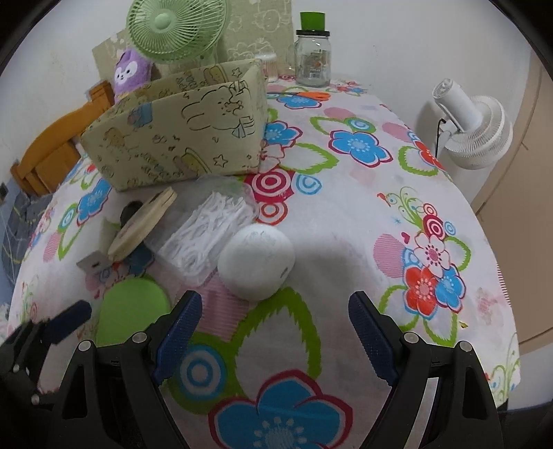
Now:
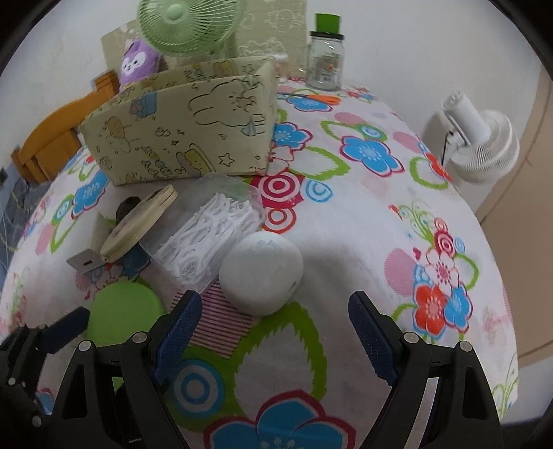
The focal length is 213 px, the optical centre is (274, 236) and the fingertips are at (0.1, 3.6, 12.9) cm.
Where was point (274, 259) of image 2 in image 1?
[267, 249]
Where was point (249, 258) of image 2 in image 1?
[244, 249]
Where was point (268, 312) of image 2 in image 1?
[263, 297]
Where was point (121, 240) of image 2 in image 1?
[126, 241]
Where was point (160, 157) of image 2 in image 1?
[158, 162]
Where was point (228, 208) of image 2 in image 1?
[224, 205]
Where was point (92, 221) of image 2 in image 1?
[98, 226]
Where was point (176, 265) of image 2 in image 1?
[179, 259]
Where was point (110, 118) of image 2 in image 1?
[110, 129]
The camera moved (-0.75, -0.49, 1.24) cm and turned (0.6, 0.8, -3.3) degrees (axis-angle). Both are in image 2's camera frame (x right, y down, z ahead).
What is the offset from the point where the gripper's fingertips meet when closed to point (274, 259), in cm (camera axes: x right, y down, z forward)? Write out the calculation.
In image 1: (267, 249)
Lens distortion: small
Corrected for the turn = (267, 249) rotated by (-0.6, -0.8, 3.3) degrees = (263, 251)
Parallax in x = 263 - 274 = -11 px
Pixels from centre = 263 - 274 = -11 px
Depth = (focal length × move right - pixels from centre × move ahead) / parallax = (213 × (-0.75) - (-11) × 1.24) / (-11) = (-159.75 - (-13.64)) / (-11) = -146.11 / (-11) = 13.3 cm
Right of the camera = (x - centre x) × depth / focal length = (274 - 274) × 13.3 / 213 = 0.0 cm
Down from the camera = (y - centre y) × depth / focal length = (259 - 236) × 13.3 / 213 = 1.4 cm
Offset = (right, down, depth) - fingertips = (0.0, 1.4, 13.3) - (0.1, 3.6, 12.9) = (-0.1, -2.2, 0.4) cm
Between the fingers? no
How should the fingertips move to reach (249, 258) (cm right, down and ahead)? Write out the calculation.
In image 1: (244, 249)
Lens distortion: small
Corrected for the turn = (244, 249) rotated by (-0.6, -0.8, 3.3) degrees = (240, 249)
Parallax in x = 240 - 249 = -9 px, too small to triangulate
Estimated depth ≈ 12.8 cm
Right of the camera = (x - centre x) × depth / focal length = (249 - 274) × 12.8 / 213 = -1.5 cm
Down from the camera = (y - centre y) × depth / focal length = (258 - 236) × 12.8 / 213 = 1.3 cm
Offset = (right, down, depth) - fingertips = (-1.5, 1.3, 12.8) - (0.1, 3.6, 12.9) = (-1.6, -2.3, -0.1) cm
Between the fingers? no
